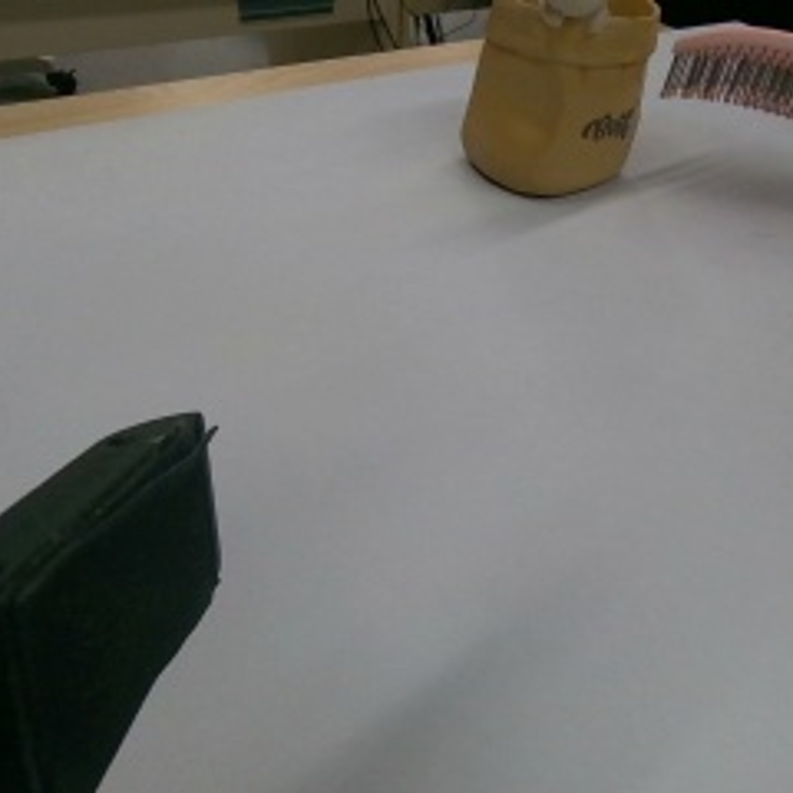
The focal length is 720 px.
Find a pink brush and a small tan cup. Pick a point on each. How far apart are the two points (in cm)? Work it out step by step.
Pink brush: pixel (781, 74), depth ≈ 31.3 cm
Small tan cup: pixel (563, 74), depth ≈ 29.9 cm
Offset across the image ≈ 9.8 cm
Depth offset = 31.3 - 29.9 = 1.4 cm
Straight-line distance = √(offset across the image² + depth offset²) = √(9.8² + 1.4²) = 9.9 cm
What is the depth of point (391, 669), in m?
0.156
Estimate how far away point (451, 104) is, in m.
0.417
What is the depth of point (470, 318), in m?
0.259
